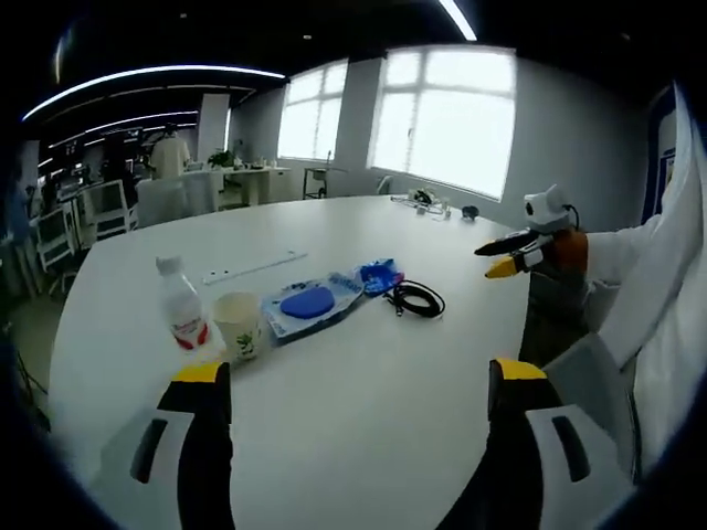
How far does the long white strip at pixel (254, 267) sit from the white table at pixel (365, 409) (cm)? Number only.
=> 41.9
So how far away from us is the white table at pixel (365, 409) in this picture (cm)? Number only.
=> 25.2
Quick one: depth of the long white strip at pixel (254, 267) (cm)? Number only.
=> 52.8
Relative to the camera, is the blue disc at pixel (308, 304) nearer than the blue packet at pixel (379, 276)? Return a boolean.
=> true
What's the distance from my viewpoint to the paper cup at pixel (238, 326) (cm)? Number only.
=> 25.4
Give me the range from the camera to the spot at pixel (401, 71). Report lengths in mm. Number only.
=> 2203
